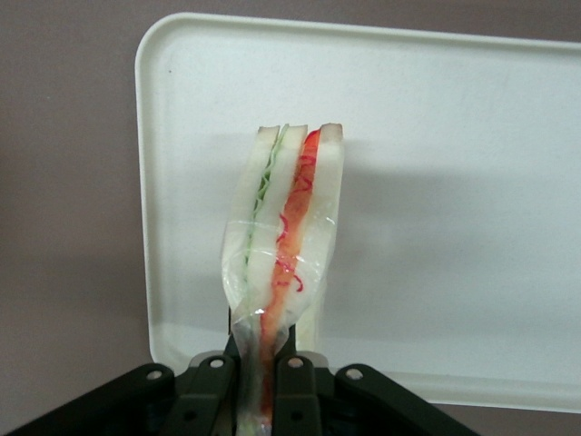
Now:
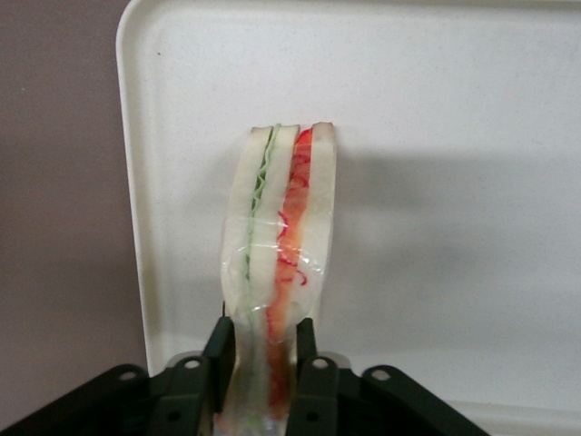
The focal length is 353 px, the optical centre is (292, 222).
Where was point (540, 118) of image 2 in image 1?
[482, 132]
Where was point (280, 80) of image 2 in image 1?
[272, 96]
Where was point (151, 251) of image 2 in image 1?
[156, 240]
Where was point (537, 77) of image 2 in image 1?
[479, 100]
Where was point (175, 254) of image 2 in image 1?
[177, 244]
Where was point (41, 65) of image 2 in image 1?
[66, 78]
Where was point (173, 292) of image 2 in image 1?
[174, 277]
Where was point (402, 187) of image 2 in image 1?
[373, 187]
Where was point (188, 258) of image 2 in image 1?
[188, 247]
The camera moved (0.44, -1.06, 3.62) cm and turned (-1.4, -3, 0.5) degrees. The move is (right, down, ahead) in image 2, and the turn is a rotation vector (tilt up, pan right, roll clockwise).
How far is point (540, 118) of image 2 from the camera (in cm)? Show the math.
Match in image 1: (482, 132)
Lens distortion: small
Without the rotation = (482, 132) rotated by (1.4, 3, -0.5) degrees = (507, 118)
Disparity in x = 507 − 540 = -33 px
Pixels from centre = 507 − 292 = 215 px
Depth = (focal length × move right − pixels from centre × move ahead) ÷ disparity = (353 × 0.44 − 215 × 3.62) ÷ (-33) = (155.32 − 778.3) ÷ (-33) = -622.98 ÷ (-33) = 18.9 cm
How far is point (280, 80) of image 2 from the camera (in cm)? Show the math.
Match in image 1: (272, 96)
Lens distortion: small
Without the rotation = (272, 96) rotated by (1.4, 3, -0.5) degrees = (289, 87)
Disparity in x = 289 − 280 = 9 px, too small to triangulate
Depth by eye ≈ 18.9 cm
